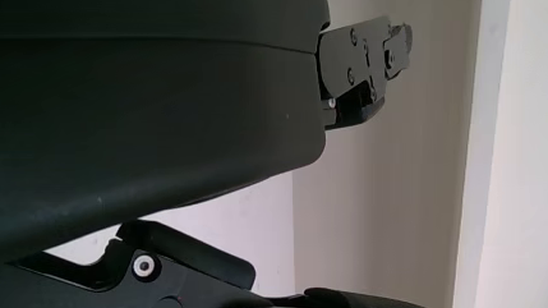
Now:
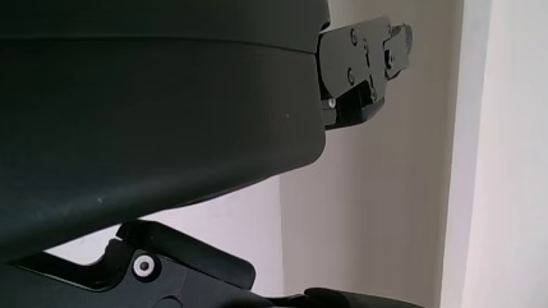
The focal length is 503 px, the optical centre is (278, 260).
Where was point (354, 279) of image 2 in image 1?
[368, 278]
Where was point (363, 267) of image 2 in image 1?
[374, 268]
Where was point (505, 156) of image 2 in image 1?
[521, 158]
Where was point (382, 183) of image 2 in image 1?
[395, 183]
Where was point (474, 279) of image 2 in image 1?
[487, 282]
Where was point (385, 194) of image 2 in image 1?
[397, 195]
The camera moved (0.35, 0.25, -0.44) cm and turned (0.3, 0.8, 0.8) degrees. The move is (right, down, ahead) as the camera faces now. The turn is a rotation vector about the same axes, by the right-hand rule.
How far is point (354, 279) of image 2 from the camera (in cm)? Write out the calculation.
Same point in image 1: (368, 278)
Lens distortion: small
With the camera's turn undone = (368, 278) rotated by (-0.3, -0.8, -0.8) degrees = (361, 279)
Shift in x = 361 − 354 = 7 px, too small to triangulate
Estimated depth ≈ 61.5 cm
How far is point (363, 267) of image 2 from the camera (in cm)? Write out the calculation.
Same point in image 1: (374, 268)
Lens distortion: small
With the camera's turn undone = (374, 268) rotated by (-0.3, -0.8, -0.8) degrees = (367, 269)
Shift in x = 367 − 363 = 4 px, too small to triangulate
Estimated depth ≈ 60.7 cm
